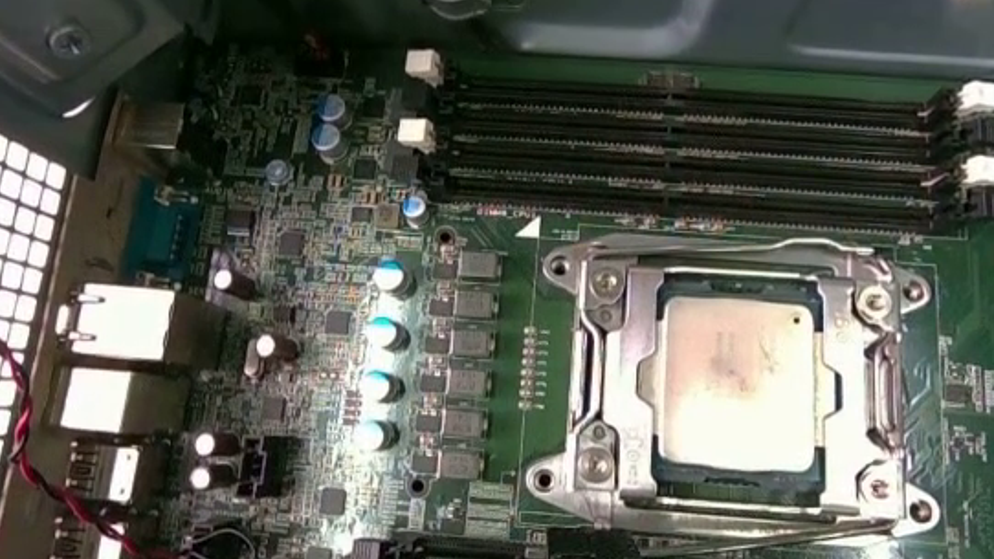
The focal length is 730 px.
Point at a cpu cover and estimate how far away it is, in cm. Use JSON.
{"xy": [881, 394], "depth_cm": 18.1}
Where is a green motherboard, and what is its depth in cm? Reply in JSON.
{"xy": [501, 407], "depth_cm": 19.0}
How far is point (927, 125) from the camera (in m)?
0.198
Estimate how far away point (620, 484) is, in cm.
17.8
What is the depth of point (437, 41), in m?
0.212
